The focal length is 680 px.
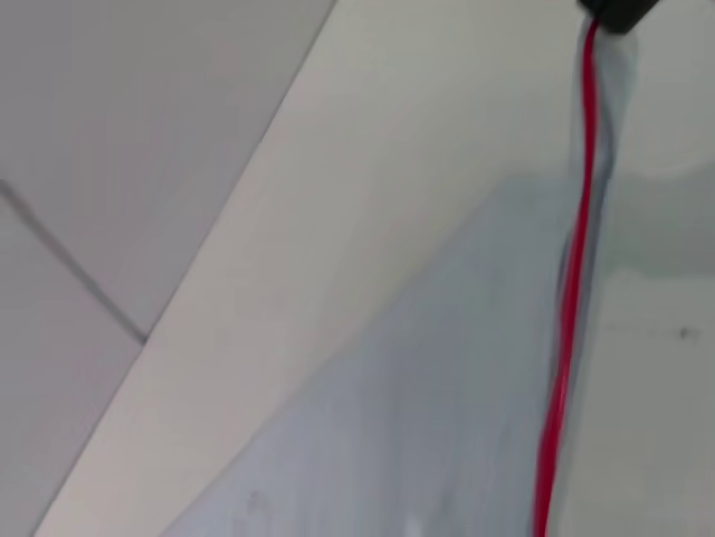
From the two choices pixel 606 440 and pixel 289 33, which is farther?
pixel 289 33

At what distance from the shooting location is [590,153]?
1.339 feet

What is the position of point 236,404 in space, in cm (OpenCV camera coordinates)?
(-6.6, 7.7, 39.5)

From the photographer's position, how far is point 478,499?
320mm

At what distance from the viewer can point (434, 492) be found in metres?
0.329

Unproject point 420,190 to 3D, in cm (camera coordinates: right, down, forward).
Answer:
(4.6, -5.3, 44.5)

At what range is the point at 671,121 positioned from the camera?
15.93 inches

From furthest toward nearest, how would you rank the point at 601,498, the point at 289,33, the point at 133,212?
the point at 289,33 → the point at 133,212 → the point at 601,498

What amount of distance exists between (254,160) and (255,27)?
0.311 feet

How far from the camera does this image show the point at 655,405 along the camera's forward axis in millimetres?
314

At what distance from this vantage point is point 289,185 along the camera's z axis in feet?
1.611

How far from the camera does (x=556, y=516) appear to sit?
0.303 meters

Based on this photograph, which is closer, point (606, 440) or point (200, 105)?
point (606, 440)

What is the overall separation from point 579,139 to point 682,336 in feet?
0.488

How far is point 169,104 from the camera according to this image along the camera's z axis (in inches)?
16.60

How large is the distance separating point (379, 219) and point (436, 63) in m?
0.151

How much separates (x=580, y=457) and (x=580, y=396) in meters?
0.030

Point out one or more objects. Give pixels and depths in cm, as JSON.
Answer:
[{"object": "zipper", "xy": [569, 290], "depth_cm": 36.4}]
